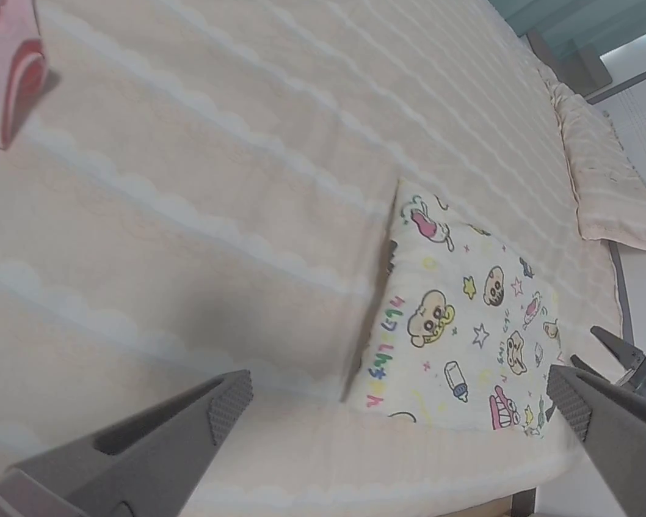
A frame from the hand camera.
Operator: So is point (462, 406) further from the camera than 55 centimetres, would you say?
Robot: nope
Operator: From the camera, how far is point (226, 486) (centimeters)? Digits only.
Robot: 17.0
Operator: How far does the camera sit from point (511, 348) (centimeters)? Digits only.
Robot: 29.5
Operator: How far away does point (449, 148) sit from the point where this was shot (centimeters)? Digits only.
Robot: 37.0
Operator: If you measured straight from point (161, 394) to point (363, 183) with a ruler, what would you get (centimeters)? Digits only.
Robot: 21.9
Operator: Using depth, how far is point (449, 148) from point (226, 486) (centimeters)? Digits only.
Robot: 40.9
